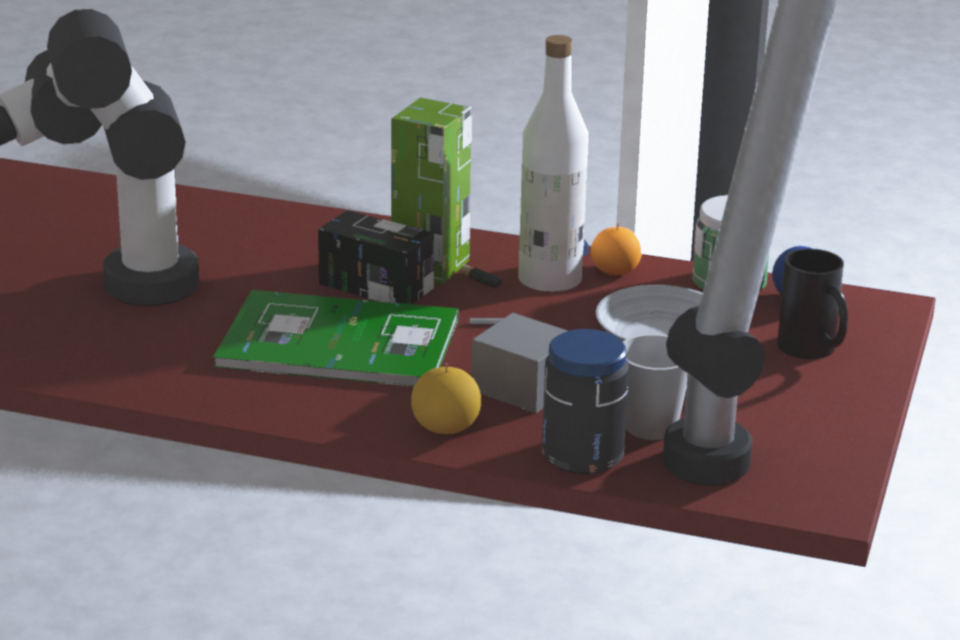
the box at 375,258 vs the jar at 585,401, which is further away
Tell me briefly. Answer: The box is the farther one.
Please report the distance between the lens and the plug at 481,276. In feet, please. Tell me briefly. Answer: Looks like 8.4 ft.
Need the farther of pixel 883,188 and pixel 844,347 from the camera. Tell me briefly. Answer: Pixel 883,188 lies farther out.
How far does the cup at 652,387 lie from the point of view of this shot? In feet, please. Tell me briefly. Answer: Its depth is about 7.2 ft.
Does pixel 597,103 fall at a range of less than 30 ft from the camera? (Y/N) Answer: Y
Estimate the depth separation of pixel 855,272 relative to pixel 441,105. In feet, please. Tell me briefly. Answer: 7.1 ft more distance.
